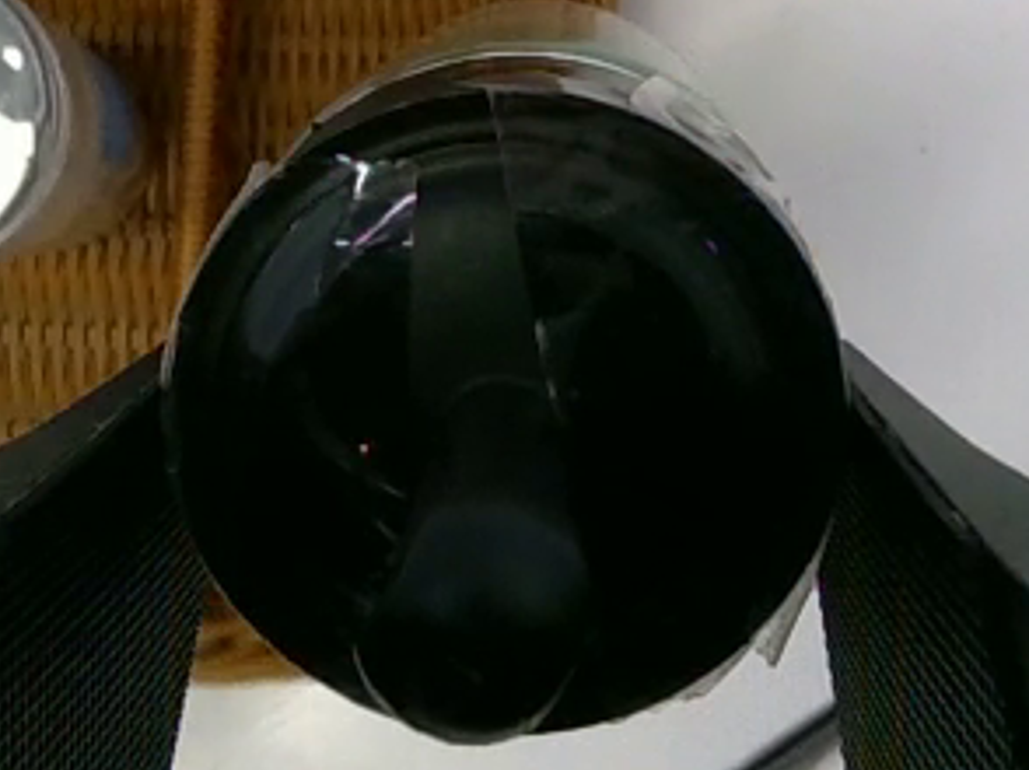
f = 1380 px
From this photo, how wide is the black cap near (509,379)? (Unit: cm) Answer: 5.7
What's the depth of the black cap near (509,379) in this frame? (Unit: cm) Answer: 10.6
